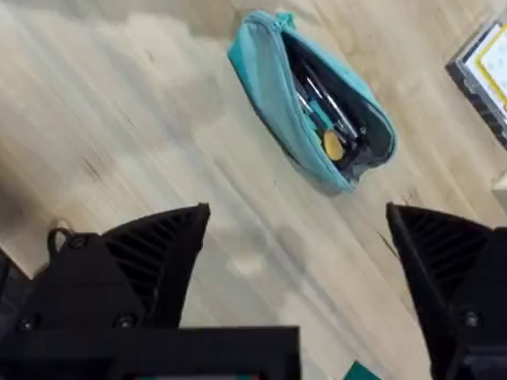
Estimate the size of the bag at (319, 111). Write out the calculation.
Actual size ≈ 22.9 cm
Edges: (239, 31), (375, 167)
Size in pixels = √((375 - 239)² + (167 - 31)²) = 192 px
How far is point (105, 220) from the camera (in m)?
0.434
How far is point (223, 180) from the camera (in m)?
0.479
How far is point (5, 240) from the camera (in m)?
0.402
